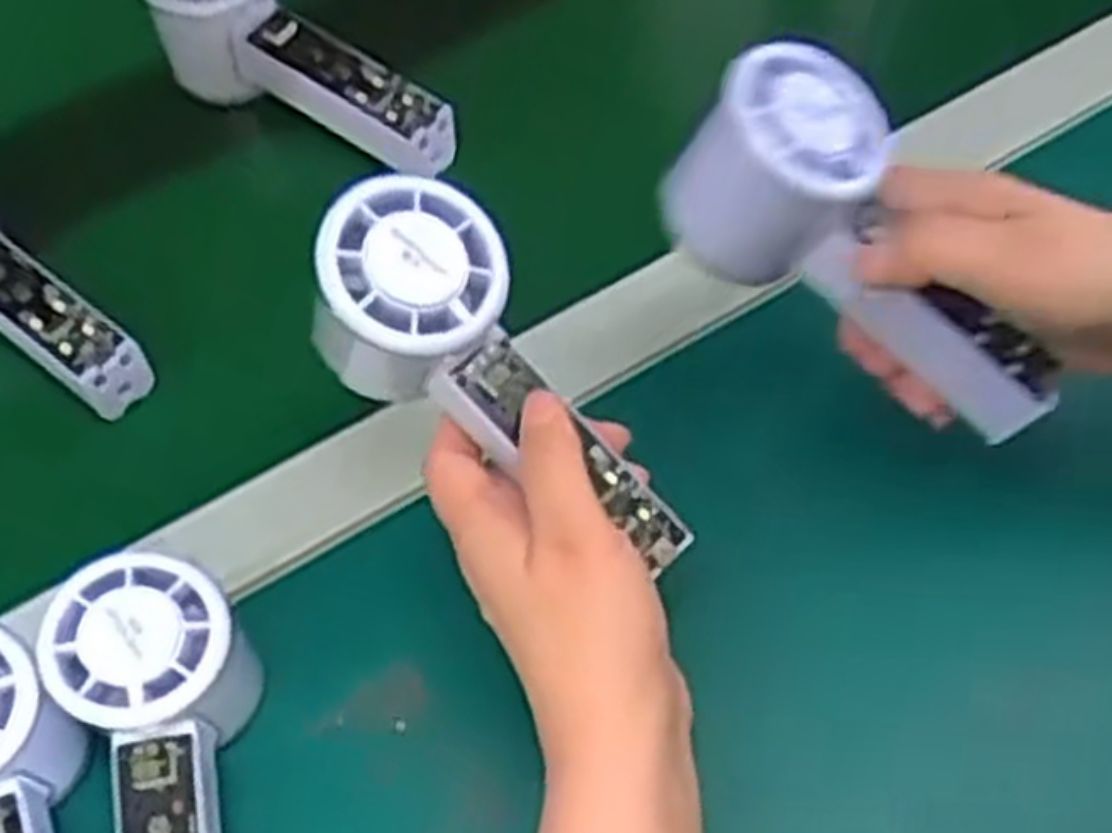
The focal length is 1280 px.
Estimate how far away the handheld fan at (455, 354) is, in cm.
42.6
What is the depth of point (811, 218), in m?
0.410
